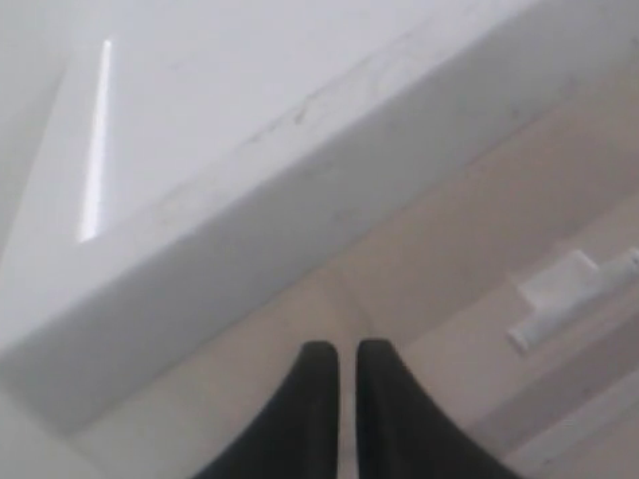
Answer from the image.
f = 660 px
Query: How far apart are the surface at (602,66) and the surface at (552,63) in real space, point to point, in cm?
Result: Close to 1.0 centimeters.
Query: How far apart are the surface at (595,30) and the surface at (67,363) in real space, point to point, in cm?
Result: Close to 10.0 centimeters.
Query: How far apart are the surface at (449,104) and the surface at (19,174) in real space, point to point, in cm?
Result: Close to 27.1 centimeters.
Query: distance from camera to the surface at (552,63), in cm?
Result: About 10.8 centimeters from the camera.
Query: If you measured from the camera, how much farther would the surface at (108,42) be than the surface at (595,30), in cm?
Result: Close to 18.9 centimeters.
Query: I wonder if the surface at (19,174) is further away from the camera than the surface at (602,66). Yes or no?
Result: yes
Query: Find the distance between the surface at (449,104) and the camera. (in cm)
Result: 10.6 centimeters from the camera.
